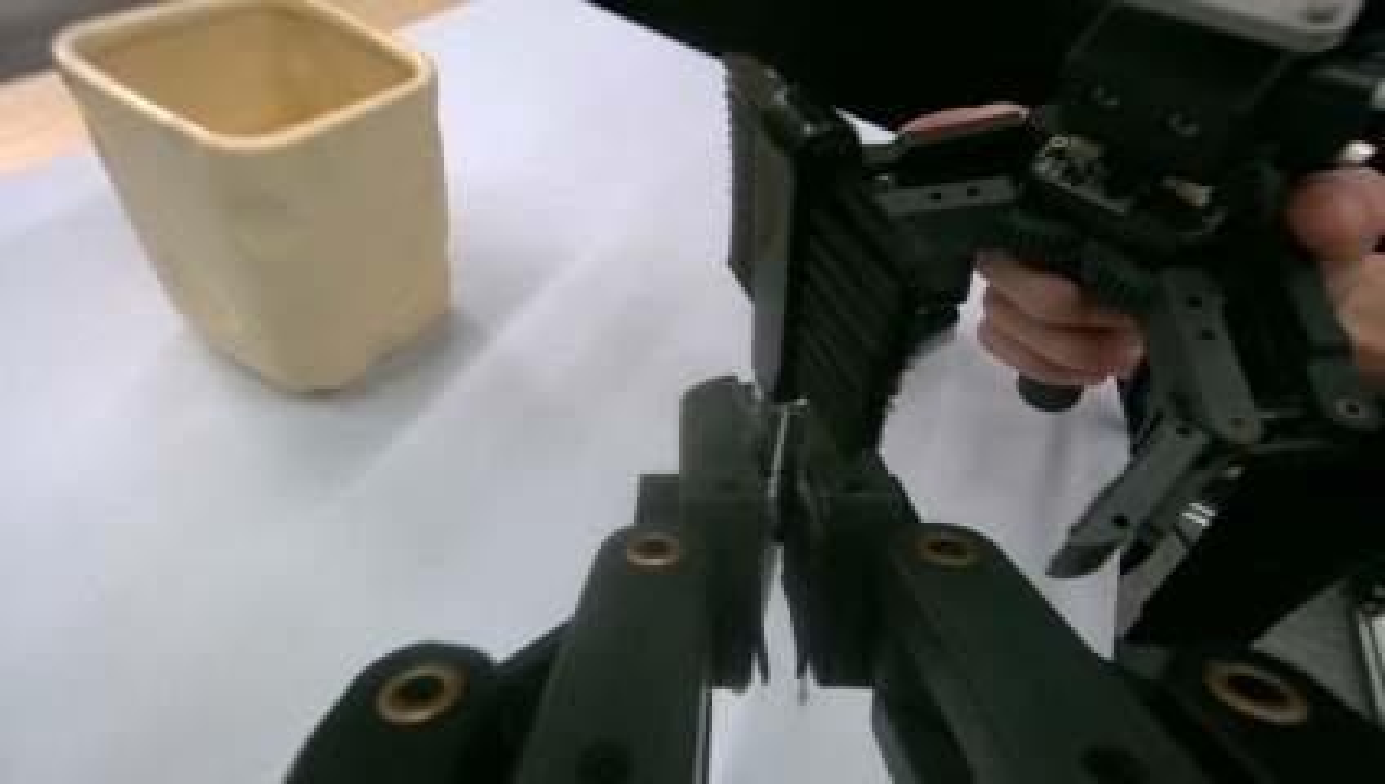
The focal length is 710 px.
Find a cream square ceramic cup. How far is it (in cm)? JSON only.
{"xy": [262, 106], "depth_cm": 25.8}
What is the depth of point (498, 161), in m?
0.387
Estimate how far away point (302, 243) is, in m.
0.212
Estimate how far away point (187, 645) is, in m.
0.204
